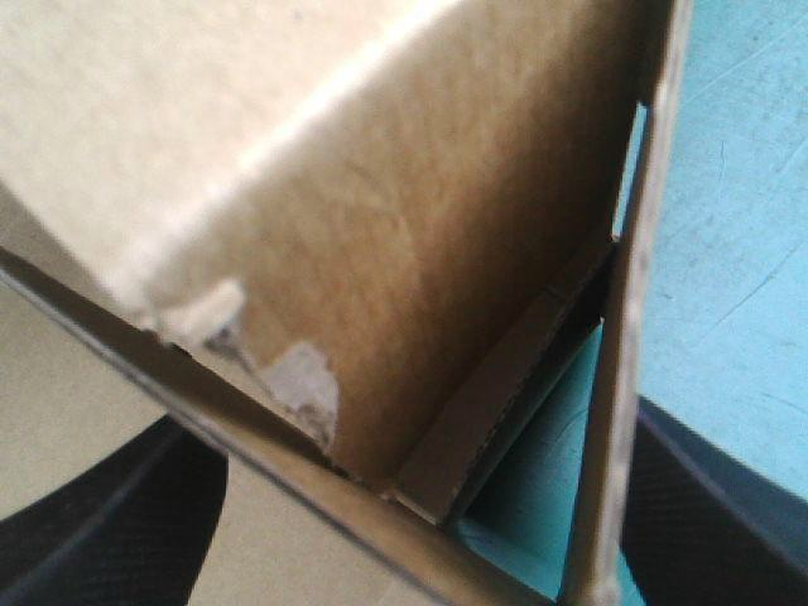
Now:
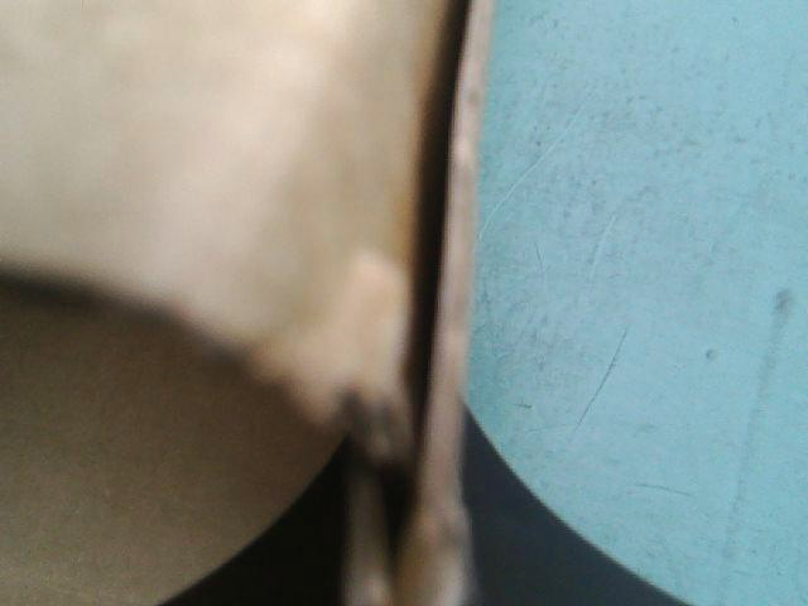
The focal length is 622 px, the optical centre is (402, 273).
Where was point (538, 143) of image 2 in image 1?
[755, 38]
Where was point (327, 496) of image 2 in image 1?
on the gripper
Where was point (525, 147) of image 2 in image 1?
[739, 40]
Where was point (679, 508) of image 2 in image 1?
[800, 425]
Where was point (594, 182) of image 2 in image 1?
[807, 89]
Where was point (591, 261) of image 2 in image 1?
[779, 171]
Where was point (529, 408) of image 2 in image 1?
[669, 299]
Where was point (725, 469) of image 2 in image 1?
out of view
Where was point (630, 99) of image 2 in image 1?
out of view
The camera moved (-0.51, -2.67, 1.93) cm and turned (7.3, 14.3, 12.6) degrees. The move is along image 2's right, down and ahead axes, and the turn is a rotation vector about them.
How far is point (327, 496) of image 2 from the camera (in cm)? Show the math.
In image 1: it moves with the camera, so can't triangulate
Depth by eye ≈ 8.2 cm
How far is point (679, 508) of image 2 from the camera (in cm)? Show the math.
In image 1: (800, 425)
Lens distortion: small
Without the rotation = (800, 425) rotated by (-7.3, -14.3, -12.6) degrees = (645, 420)
Shift in y = 420 − 508 = -88 px
Pixels from centre = 420 − 273 = 147 px
Depth = (focal length × move down − pixels from centre × move ahead) / shift = (622 × (-2.67) − 147 × 1.93) / (-88) = (-1660.74 − 283.71) / (-88) = -1944.45 / (-88) = 22.1 cm
